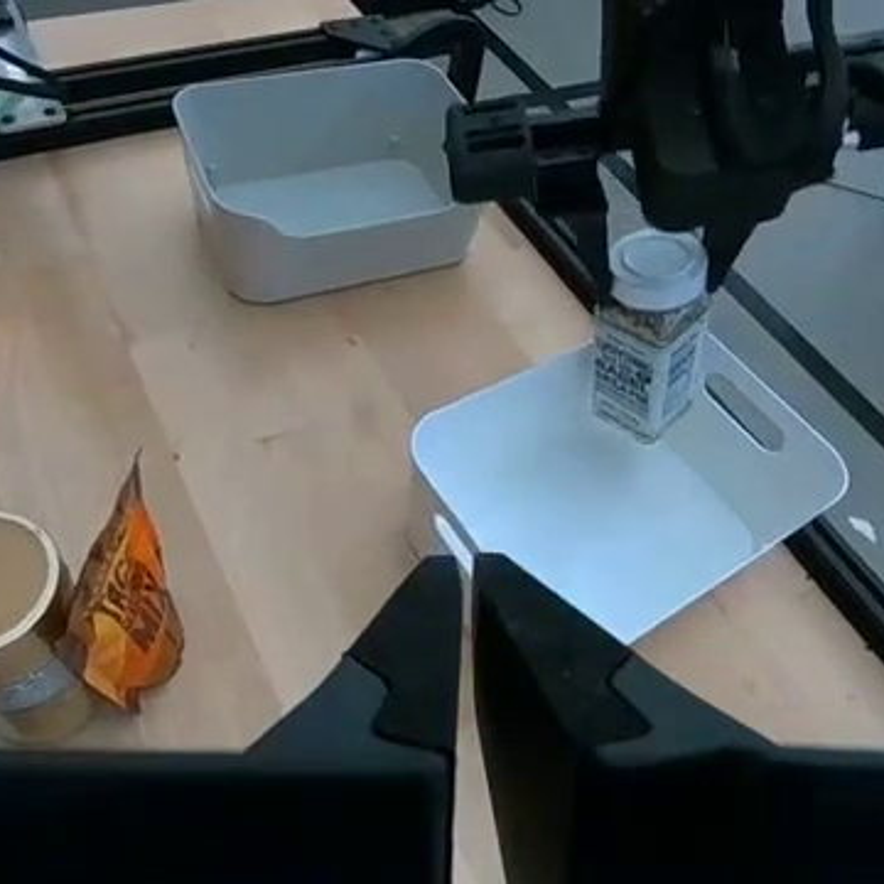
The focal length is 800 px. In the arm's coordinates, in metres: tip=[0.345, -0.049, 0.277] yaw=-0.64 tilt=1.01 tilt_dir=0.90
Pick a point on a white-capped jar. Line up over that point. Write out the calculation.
White-capped jar: at (651, 337)
Spot straight below the gripper: below the picture
Gap right in the picture ≈ 0.124 m
Gap up in the picture ≈ 0.219 m
Picture right, in the arm's axes = (cos(yaw), sin(yaw)) = (cos(-0.64), sin(-0.64)) = (0.802, -0.597)
Picture up, in the arm's axes = (-sin(yaw), cos(yaw)) = (0.597, 0.802)
Move = gap right × picture right + gap up × picture up = 0.124 × (0.802, -0.597) + 0.219 × (0.597, 0.802) = (0.230, 0.102) m
Target = tip + move = (0.345, -0.049) + (0.230, 0.102) = (0.575, 0.053) m
Length of the move = √(0.230² + 0.102²) = 0.252 m
Already lined up (within 0.02 m)? 0.252 ≥ 0.02, so no
